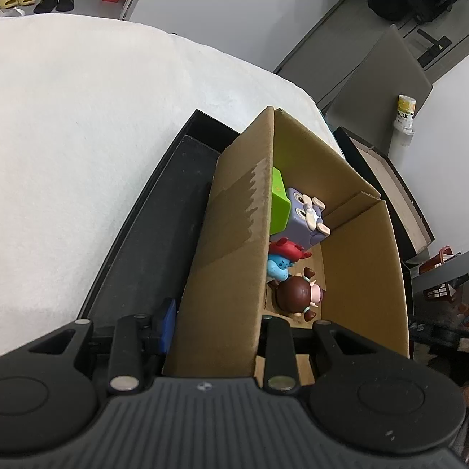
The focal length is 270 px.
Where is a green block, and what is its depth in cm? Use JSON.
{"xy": [278, 201], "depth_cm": 19.9}
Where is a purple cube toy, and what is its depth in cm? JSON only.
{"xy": [307, 216], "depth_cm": 22.8}
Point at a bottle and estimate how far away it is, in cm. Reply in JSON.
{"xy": [404, 115], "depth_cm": 61.2}
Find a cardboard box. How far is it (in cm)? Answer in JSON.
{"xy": [235, 231], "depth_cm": 13.5}
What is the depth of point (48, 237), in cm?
16.5
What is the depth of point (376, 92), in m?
0.584
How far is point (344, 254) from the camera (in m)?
0.250
